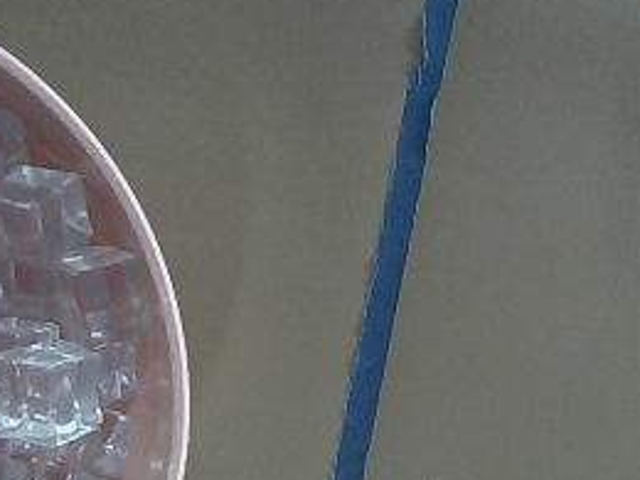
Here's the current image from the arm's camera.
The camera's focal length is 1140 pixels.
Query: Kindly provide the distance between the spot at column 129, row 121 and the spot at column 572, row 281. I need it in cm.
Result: 15.0cm
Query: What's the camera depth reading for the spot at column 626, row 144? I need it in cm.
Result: 36.3cm
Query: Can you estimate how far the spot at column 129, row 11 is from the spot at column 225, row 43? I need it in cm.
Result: 3.1cm
